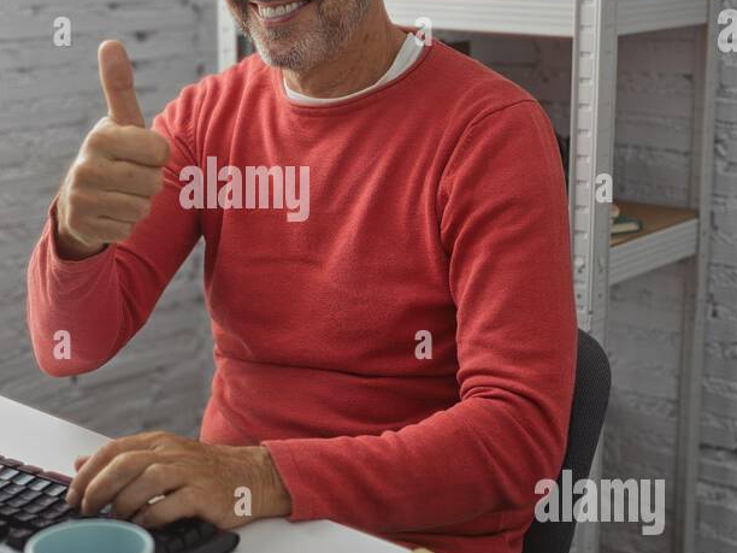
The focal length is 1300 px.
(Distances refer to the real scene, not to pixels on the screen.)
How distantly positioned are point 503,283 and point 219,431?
442mm

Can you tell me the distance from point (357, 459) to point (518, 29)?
978 millimetres

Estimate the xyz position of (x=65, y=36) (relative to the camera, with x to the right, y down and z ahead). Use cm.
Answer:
(-62, -49, 264)

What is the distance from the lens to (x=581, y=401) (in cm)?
151

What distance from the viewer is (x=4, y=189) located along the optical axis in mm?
2590

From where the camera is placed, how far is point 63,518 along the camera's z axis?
3.59ft

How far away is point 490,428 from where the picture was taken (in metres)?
1.33

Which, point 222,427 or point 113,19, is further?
point 113,19

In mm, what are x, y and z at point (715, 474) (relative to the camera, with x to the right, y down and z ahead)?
(608, 347, 2372)

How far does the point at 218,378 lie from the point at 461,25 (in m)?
0.75

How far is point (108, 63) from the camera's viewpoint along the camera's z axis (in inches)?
48.3

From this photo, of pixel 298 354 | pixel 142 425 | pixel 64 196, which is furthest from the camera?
pixel 142 425

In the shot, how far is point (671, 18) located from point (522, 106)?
688mm

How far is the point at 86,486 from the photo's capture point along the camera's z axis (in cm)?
111

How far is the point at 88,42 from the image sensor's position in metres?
2.68

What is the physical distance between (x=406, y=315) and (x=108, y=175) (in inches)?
16.5

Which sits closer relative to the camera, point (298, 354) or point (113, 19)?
point (298, 354)

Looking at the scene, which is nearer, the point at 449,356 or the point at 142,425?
the point at 449,356

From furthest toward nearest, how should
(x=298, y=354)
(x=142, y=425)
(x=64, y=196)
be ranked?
(x=142, y=425), (x=298, y=354), (x=64, y=196)

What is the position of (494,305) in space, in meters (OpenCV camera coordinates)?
(0.13, 0.03, 1.40)

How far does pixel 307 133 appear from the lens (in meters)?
1.63

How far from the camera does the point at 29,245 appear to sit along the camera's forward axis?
265 cm

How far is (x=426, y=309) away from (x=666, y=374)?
39.3 inches
